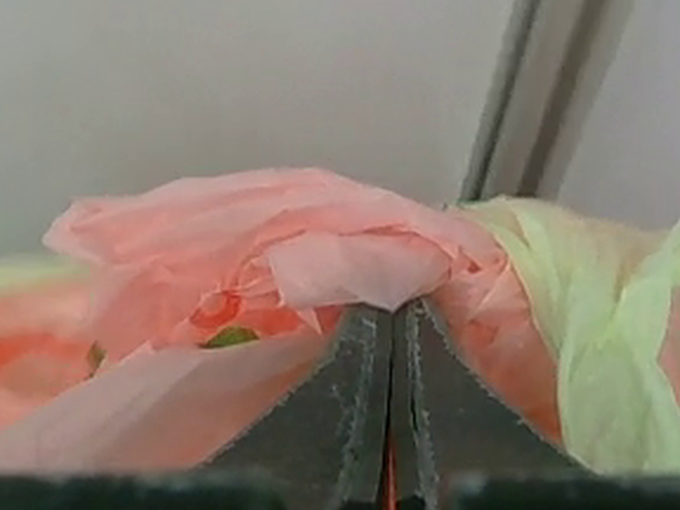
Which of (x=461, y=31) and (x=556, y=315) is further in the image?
(x=461, y=31)

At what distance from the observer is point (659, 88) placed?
0.944ft

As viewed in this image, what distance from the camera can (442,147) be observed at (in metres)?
0.383

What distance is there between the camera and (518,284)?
0.504ft

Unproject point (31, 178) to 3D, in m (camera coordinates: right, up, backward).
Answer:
(-0.116, 0.030, -0.358)

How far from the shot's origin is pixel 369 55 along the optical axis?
1.109 ft

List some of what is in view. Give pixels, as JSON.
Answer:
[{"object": "pink bag", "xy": [258, 246]}]

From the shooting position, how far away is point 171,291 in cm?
17.0

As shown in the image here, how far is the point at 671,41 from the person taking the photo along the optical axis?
278mm

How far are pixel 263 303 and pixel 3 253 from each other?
0.260 m

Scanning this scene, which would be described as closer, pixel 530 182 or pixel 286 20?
pixel 286 20

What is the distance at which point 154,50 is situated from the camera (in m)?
0.321

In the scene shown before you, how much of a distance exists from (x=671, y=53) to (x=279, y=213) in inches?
6.78

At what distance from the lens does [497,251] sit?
155mm

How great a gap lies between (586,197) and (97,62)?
18.5 centimetres

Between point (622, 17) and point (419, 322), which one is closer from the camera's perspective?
point (419, 322)

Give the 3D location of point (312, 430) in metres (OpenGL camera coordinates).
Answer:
(-0.002, -0.017, -0.091)

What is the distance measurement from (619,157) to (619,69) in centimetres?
3.1
